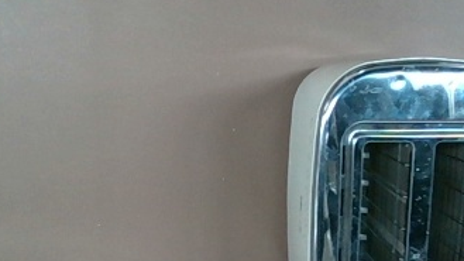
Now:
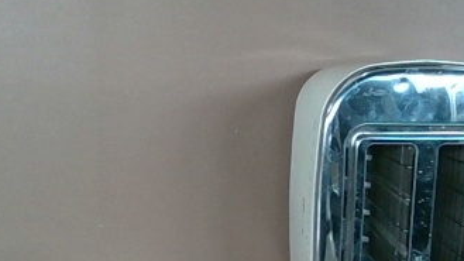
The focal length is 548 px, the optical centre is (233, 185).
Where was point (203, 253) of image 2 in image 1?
[202, 252]
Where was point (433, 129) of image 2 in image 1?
[430, 126]
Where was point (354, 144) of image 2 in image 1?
[351, 142]
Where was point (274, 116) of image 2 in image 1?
[271, 114]
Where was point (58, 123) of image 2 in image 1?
[55, 122]
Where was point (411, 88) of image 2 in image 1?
[407, 85]
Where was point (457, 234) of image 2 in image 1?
[455, 232]
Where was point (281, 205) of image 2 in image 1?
[279, 203]
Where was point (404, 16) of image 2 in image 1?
[401, 13]
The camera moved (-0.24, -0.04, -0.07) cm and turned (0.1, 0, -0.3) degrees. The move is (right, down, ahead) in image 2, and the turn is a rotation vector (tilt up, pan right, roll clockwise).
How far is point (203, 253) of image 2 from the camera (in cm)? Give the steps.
Match in image 1: (202, 252)
Lens distortion: small
With the camera's turn undone = (202, 252) rotated by (-0.1, 0, 0.3) degrees = (202, 253)
Disparity in x = 202 - 203 = -1 px, too small to triangulate
Depth ≈ 59.5 cm
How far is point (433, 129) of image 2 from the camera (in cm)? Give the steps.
Match in image 1: (430, 126)
Lens distortion: small
With the camera's turn undone = (430, 126) rotated by (-0.1, 0, 0.3) degrees = (430, 128)
Disparity in x = 430 - 433 = -3 px, too small to triangulate
Depth ≈ 38.7 cm
